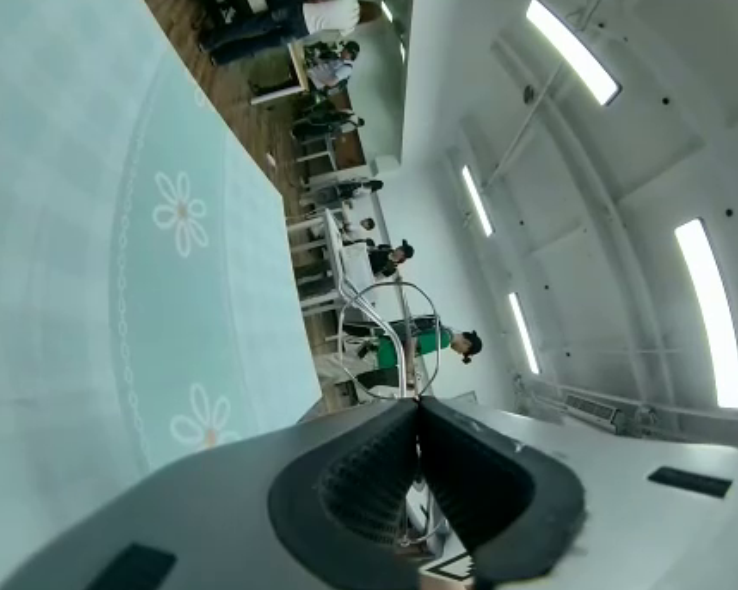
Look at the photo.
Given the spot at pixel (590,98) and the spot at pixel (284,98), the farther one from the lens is the spot at pixel (284,98).
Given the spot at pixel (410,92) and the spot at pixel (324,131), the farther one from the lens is the spot at pixel (324,131).
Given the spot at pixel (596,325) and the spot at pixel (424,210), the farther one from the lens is the spot at pixel (424,210).
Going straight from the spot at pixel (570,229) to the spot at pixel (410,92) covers 3.05 m.
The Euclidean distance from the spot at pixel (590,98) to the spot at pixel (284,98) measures 4.77 m.
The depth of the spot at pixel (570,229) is 2.56 m.
